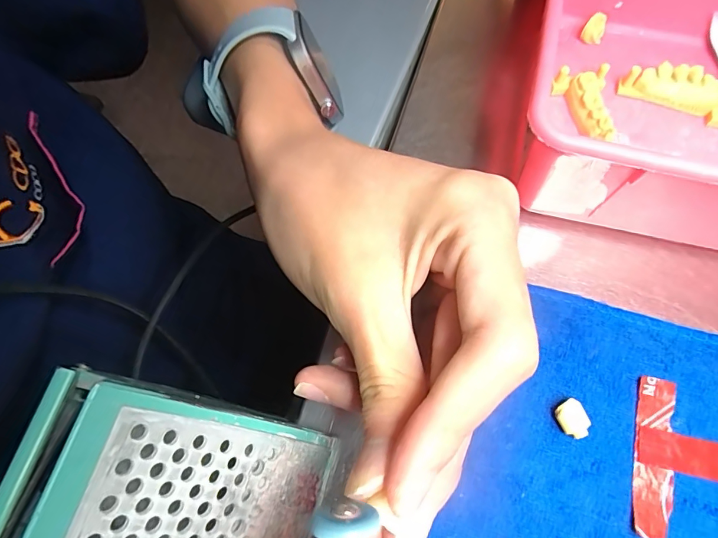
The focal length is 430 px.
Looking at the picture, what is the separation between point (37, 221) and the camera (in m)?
0.233

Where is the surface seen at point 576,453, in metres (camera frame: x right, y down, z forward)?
(0.085, 0.072, 0.159)

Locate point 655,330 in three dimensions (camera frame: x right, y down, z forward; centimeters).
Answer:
(12.5, 2.6, 17.3)

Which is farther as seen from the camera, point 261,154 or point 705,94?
point 705,94

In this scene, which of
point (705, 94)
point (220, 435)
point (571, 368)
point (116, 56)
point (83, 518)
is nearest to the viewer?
point (83, 518)

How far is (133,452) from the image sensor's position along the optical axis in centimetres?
12.8

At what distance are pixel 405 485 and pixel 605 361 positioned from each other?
0.400 ft

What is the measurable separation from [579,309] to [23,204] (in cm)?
27.1

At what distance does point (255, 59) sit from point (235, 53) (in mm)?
16

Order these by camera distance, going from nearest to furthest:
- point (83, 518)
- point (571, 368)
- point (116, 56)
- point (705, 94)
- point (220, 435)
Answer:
1. point (83, 518)
2. point (220, 435)
3. point (571, 368)
4. point (705, 94)
5. point (116, 56)

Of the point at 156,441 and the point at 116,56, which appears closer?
the point at 156,441

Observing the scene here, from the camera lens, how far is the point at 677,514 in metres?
0.148

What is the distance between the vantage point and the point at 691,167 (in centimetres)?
13.0

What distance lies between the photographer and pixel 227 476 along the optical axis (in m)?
0.148

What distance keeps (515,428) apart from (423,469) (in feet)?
0.289

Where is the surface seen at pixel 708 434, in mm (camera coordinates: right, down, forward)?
(136, 64, 156)

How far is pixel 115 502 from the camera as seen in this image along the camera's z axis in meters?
0.124

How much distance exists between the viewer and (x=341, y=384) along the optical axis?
142 millimetres

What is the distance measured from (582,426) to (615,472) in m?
0.022

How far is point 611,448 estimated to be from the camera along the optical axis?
0.159m

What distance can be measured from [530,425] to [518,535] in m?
0.040

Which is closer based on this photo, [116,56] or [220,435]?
[220,435]

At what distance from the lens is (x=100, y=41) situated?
282 mm
